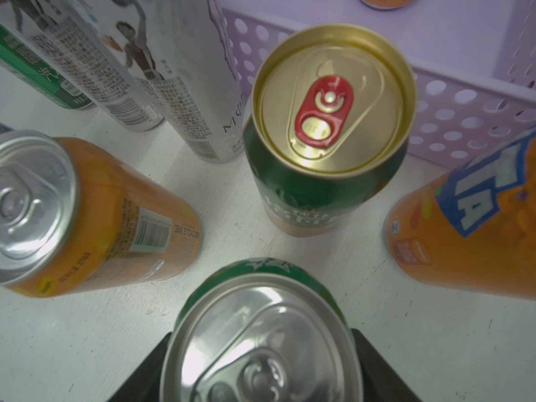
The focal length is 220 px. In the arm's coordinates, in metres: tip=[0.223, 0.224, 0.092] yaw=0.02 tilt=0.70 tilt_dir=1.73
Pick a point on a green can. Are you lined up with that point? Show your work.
Green can: pixel (258, 313)
Spot straight below the gripper: (251, 339)
Error right in the picture ≈ 0.006 m
Error up in the picture ≈ 0.015 m
Picture right, in the arm's axes = (cos(yaw), sin(yaw)) = (cos(0.02), sin(0.02)) = (1.000, 0.020)
Picture up, in the arm's axes = (-sin(yaw), cos(yaw)) = (-0.020, 1.000)
Move = error right · picture right + error up · picture up = 0.006 · (1.000, 0.020) + 0.015 · (-0.020, 1.000) = (0.006, 0.015) m
Goal = tip + move = (0.223, 0.224) + (0.006, 0.015) = (0.229, 0.239) m
Length of the move = √(0.006² + 0.015²) = 0.016 m
Lined up (within 0.02 m)? 0.016 < 0.02, so yes
